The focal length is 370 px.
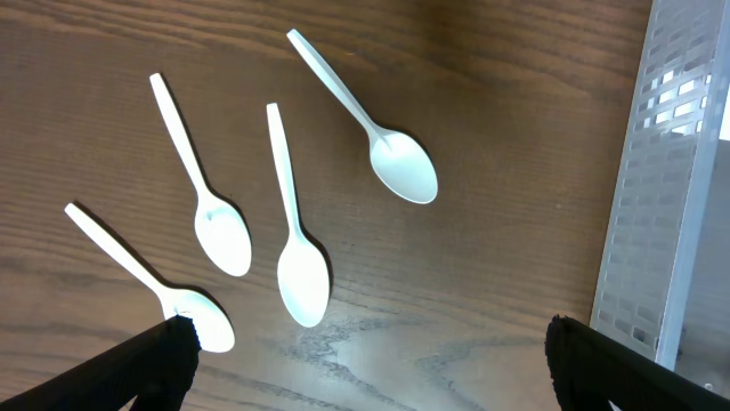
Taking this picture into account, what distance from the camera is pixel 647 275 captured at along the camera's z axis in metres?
0.214

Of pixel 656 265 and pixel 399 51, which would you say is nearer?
pixel 656 265

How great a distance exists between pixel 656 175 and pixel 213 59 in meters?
0.317

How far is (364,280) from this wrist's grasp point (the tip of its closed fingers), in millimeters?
185

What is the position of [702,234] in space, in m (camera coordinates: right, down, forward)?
(0.243, 0.020, 0.266)

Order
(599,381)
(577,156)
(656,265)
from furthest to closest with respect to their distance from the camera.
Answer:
1. (577,156)
2. (656,265)
3. (599,381)

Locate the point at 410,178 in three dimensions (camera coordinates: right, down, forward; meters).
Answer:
(0.031, -0.020, 0.272)

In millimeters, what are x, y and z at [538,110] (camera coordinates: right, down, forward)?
(128, -72, 275)

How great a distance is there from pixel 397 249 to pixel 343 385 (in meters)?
0.111

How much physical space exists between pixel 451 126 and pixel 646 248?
0.482 feet

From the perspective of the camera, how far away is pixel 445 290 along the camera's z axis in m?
0.277

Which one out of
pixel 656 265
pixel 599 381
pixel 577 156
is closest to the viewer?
pixel 599 381

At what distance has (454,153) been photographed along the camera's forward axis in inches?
10.91

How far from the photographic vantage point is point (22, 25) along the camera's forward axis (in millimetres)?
291

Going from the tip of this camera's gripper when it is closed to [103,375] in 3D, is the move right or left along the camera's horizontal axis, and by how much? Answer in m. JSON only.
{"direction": "left", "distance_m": 0.046}

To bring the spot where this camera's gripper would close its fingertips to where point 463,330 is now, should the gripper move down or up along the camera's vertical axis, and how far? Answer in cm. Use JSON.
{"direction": "down", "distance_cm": 5.9}

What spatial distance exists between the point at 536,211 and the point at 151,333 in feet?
0.857

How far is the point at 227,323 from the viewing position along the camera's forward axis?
0.282 metres

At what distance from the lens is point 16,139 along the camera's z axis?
0.290 metres

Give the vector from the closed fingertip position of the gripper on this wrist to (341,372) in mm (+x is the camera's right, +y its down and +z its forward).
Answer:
(-19, 92, 184)

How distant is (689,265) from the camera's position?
0.627 ft

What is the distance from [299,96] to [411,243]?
0.140 meters

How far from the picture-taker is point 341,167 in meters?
0.280

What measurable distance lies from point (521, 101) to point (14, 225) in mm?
406

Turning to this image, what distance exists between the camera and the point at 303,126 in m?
0.282

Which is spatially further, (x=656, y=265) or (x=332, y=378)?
(x=332, y=378)
